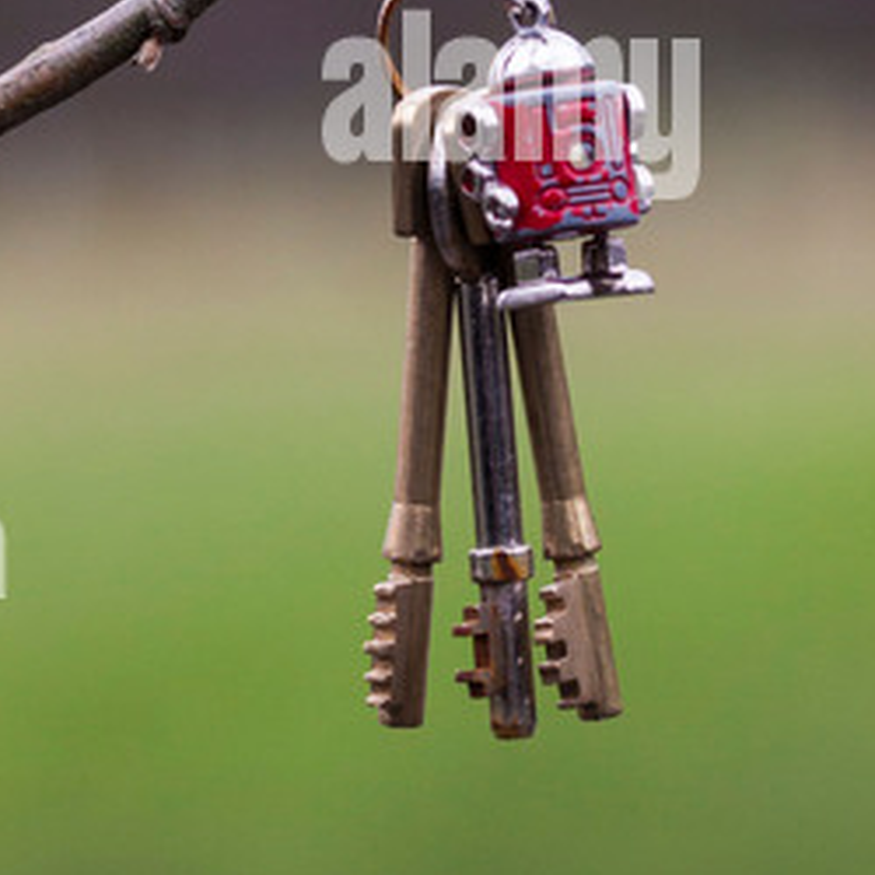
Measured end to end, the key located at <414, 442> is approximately 6.8 centimetres.
